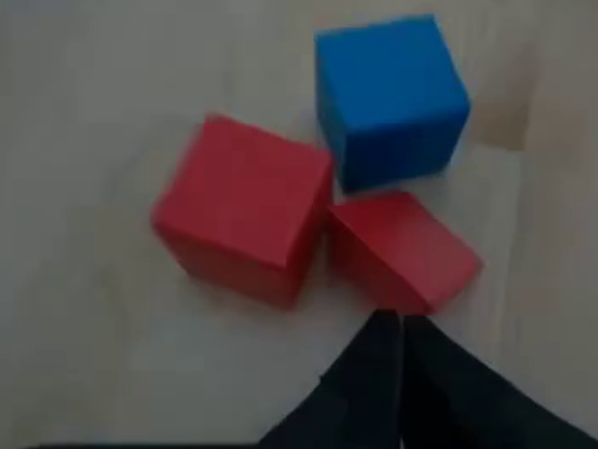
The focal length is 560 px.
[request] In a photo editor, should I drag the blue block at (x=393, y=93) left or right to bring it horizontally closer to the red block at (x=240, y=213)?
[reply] Left
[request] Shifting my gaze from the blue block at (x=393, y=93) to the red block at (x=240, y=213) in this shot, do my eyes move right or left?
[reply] Left
